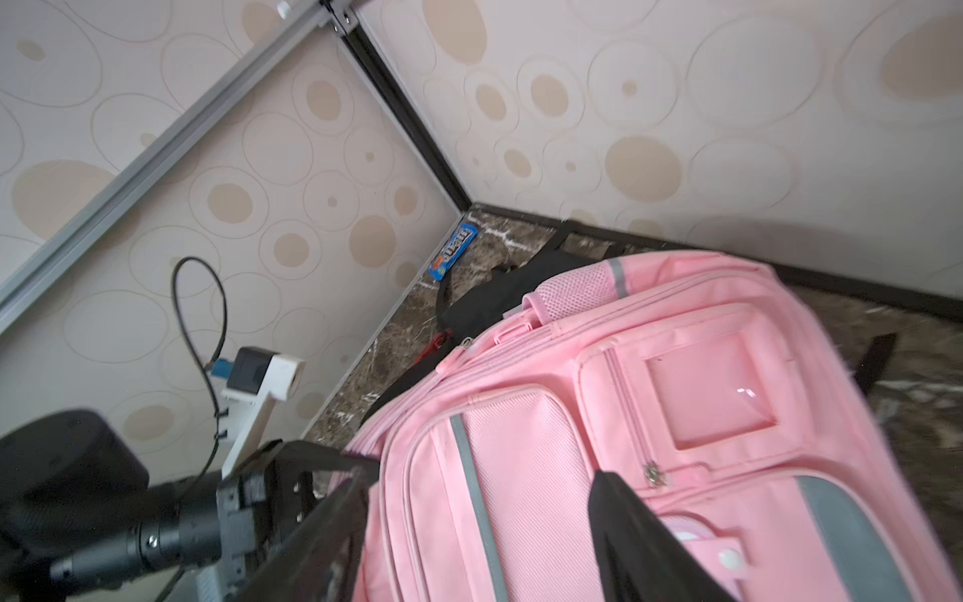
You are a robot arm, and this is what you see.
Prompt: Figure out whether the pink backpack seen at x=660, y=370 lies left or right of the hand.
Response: right

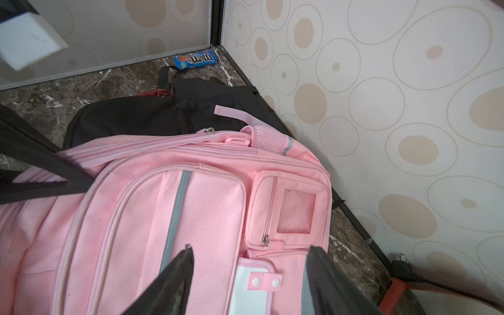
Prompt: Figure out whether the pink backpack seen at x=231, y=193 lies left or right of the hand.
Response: left

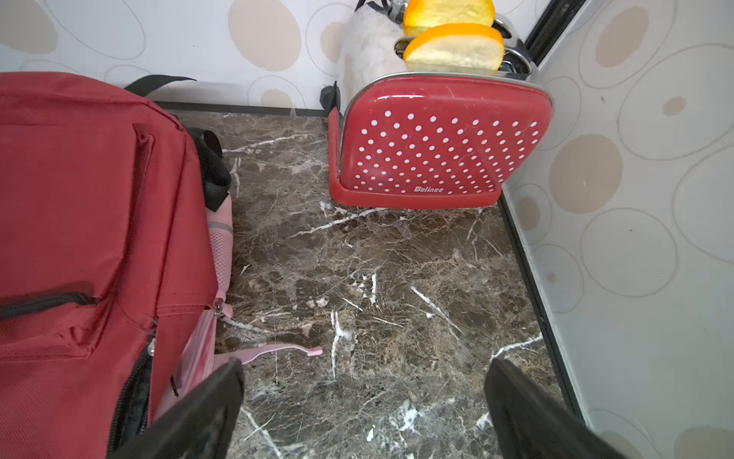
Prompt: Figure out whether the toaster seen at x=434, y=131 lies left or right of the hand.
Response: right

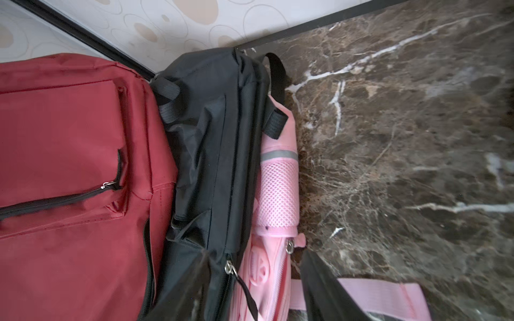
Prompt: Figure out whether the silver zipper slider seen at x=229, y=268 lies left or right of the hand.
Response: left

